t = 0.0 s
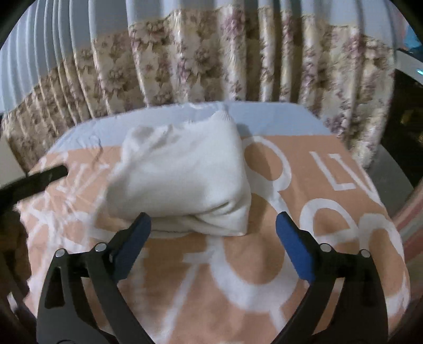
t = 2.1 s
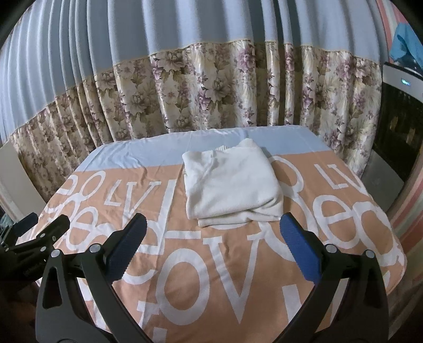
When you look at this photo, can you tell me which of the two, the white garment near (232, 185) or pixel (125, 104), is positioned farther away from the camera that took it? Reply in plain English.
Out of the white garment near (232, 185) and pixel (125, 104), the one further from the camera is pixel (125, 104).
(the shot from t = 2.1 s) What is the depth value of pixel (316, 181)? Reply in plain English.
The camera sees pixel (316, 181) at a depth of 35 cm.
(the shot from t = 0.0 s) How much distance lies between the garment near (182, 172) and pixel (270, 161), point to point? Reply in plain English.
The 3D distance between the garment near (182, 172) and pixel (270, 161) comes to 16 cm.
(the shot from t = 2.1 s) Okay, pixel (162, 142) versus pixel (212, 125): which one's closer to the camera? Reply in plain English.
For pixel (162, 142) versus pixel (212, 125), closer to the camera is pixel (162, 142).
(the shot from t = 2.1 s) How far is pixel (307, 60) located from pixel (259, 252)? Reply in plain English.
Taking depth into account, pixel (307, 60) and pixel (259, 252) are 81 cm apart.
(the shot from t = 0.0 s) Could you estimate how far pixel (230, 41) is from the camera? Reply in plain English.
The depth of pixel (230, 41) is 48 cm.
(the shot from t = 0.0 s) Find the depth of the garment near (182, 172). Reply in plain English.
The distance between the camera and the garment near (182, 172) comes out to 21 cm.
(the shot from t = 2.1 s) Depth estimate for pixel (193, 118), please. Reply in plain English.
Along the camera's viewing axis, pixel (193, 118) is 89 cm out.
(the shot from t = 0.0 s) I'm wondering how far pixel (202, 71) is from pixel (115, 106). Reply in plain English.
Straight-line distance, pixel (115, 106) to pixel (202, 71): 47 cm.
